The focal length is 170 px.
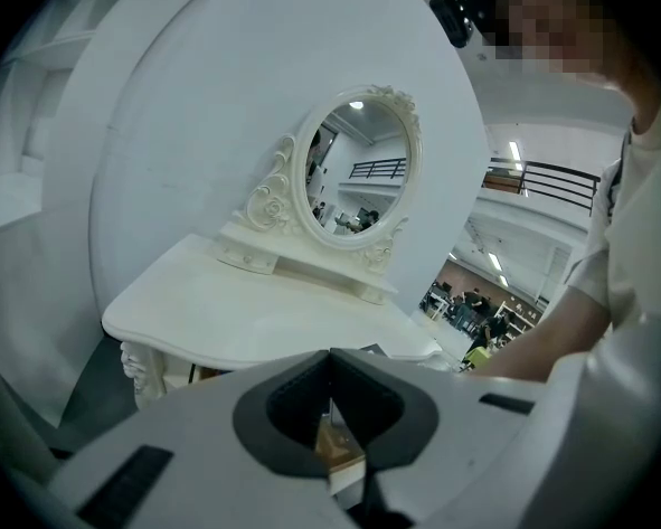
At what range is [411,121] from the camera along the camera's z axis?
54.5cm

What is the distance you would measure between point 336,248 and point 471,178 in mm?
1052

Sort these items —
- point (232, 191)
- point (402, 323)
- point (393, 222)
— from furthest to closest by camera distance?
point (393, 222)
point (402, 323)
point (232, 191)

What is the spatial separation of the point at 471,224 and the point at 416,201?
3225 mm

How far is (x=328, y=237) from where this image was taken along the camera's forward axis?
644 mm

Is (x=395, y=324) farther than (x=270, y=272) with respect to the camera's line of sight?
Yes

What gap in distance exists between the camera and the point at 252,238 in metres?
0.464

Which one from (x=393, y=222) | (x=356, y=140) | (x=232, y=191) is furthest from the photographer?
(x=393, y=222)

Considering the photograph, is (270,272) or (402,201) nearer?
(270,272)

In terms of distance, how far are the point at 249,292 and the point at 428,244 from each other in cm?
95.7

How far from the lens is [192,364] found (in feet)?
0.676

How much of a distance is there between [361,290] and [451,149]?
35.26 inches

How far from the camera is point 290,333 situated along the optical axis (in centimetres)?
32.8

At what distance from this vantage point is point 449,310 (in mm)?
4538

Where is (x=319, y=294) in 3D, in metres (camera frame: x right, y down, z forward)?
(-0.037, 0.101, 0.558)

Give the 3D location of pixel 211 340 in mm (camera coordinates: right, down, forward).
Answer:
(-189, 122, 223)

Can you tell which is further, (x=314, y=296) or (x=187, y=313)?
(x=314, y=296)

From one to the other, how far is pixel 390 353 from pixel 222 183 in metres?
0.734

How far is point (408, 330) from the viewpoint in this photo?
2.038 feet

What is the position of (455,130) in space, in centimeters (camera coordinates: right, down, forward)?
(68.6, -73.2, 65.7)

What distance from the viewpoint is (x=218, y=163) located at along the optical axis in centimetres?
44.1

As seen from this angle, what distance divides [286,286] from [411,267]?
0.738 meters

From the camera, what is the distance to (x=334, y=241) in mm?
660
